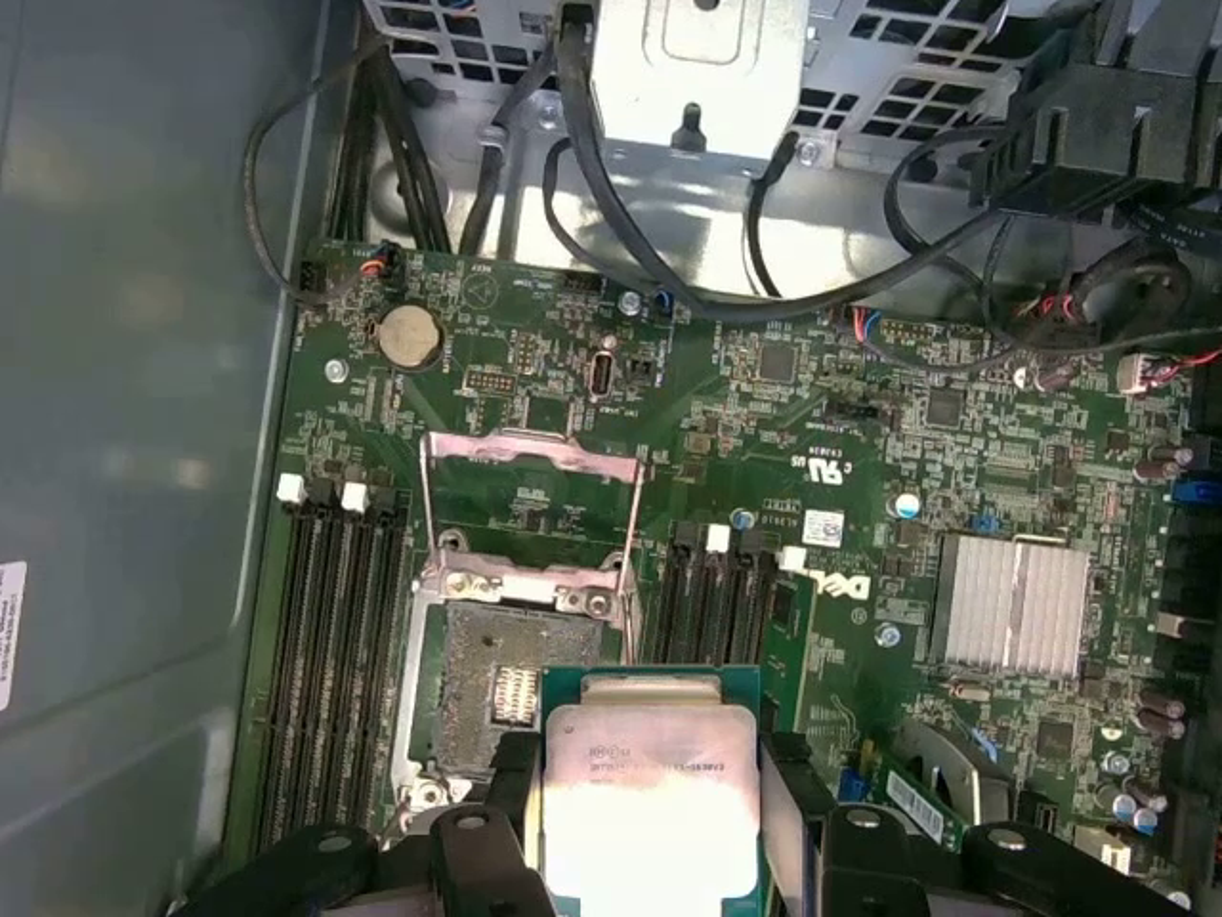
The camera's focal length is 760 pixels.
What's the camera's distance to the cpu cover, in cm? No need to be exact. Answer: 25 cm
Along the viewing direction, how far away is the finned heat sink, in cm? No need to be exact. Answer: 24 cm
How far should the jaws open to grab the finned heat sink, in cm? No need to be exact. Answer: 5 cm
